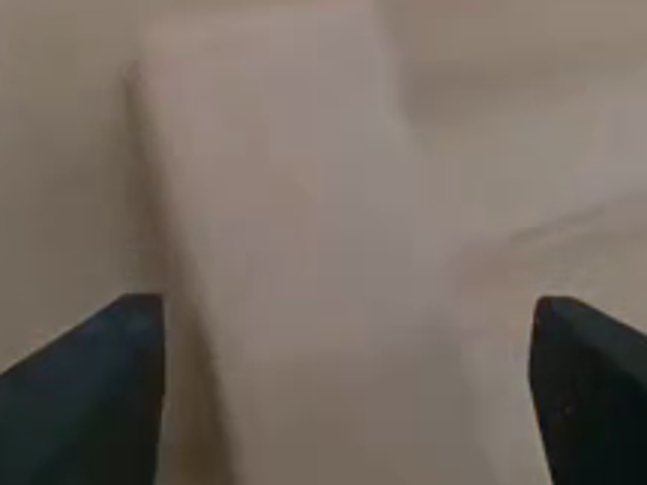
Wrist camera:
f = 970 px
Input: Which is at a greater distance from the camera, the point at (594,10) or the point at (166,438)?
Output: The point at (594,10).
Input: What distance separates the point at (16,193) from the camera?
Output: 11.5cm.
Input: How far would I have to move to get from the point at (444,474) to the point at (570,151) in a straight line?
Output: 4.8cm.
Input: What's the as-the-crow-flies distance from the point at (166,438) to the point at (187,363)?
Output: 0.9cm.
